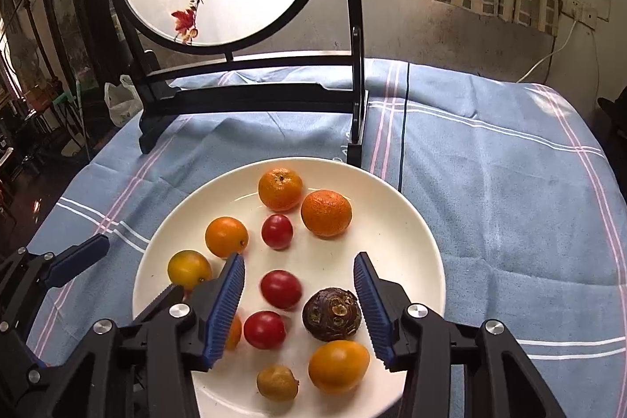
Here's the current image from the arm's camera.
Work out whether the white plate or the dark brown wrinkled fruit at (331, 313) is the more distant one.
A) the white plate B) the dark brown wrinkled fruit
A

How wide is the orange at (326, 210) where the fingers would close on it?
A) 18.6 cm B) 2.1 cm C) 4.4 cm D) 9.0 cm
C

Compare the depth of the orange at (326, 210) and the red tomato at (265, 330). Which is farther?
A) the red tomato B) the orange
B

